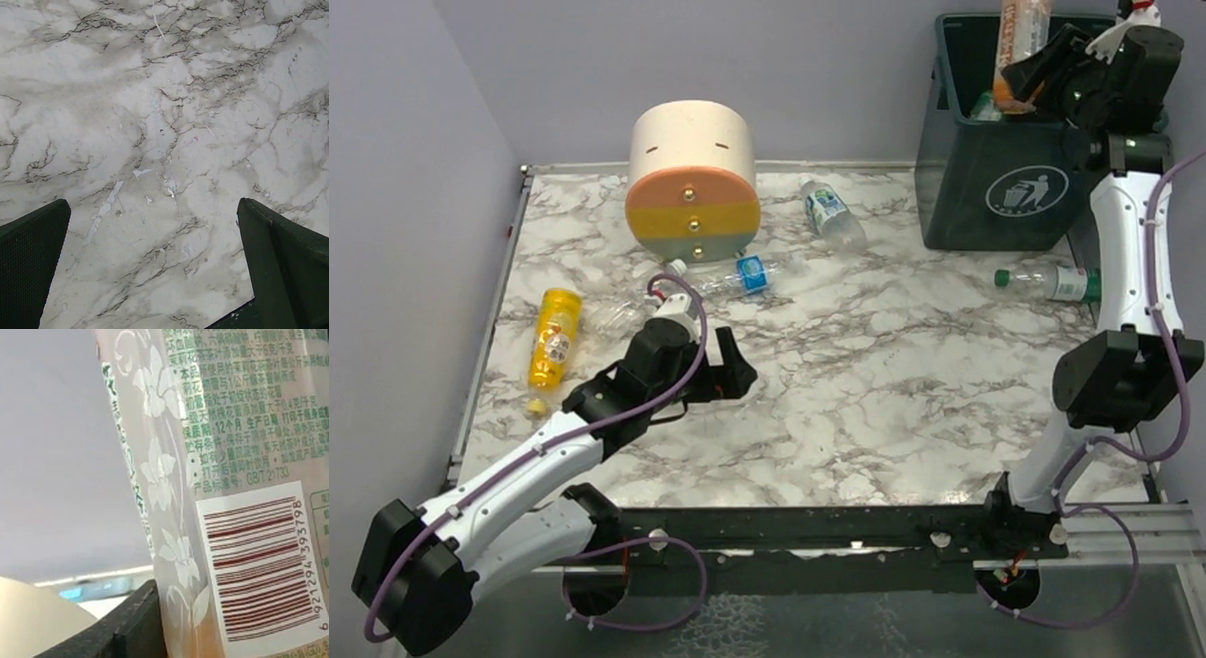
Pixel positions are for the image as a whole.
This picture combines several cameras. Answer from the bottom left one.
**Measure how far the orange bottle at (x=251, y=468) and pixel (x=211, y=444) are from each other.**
~0.01 metres

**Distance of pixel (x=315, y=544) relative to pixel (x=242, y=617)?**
~0.02 metres

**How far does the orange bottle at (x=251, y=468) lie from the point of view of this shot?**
~0.11 metres

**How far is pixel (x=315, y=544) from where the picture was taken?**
~0.11 metres

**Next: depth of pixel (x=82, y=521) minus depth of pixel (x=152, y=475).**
~0.56 metres

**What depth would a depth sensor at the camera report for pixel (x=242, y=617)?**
~0.11 metres

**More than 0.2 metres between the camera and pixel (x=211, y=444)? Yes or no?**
no

